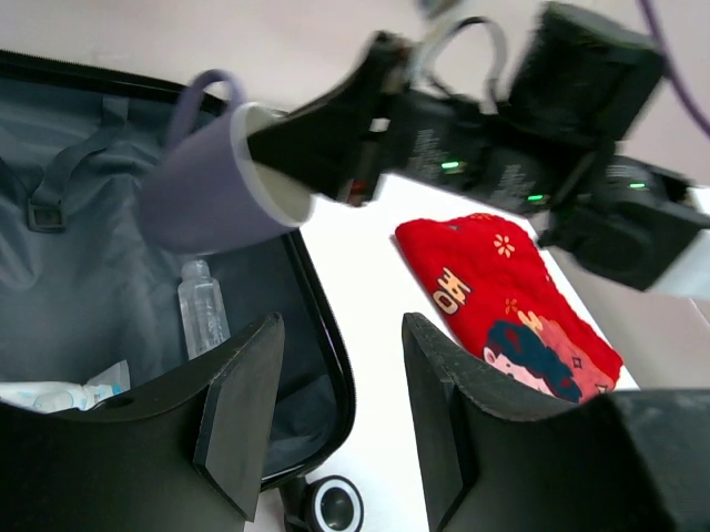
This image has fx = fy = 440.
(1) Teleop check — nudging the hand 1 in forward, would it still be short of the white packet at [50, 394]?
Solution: Yes
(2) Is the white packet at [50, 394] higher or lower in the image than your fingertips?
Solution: Lower
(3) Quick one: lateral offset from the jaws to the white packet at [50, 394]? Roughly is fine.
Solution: 23 cm left
